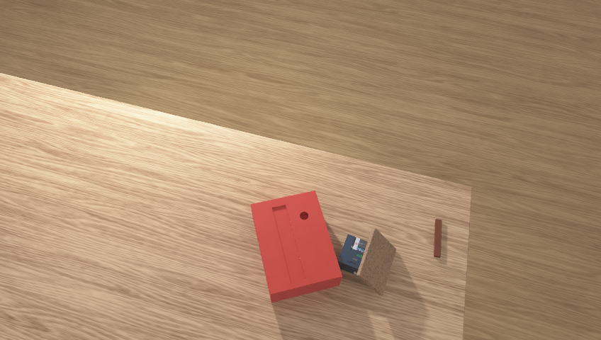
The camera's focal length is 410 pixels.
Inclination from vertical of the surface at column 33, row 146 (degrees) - 90 deg
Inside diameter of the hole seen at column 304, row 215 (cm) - 1.9 centimeters
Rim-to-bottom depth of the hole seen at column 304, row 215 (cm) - 1.4 centimeters
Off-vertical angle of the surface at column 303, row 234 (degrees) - 90 deg
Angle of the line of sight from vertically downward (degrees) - 32 deg
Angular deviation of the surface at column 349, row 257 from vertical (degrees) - 90 deg
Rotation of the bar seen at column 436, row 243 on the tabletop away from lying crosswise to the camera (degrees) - 78 deg
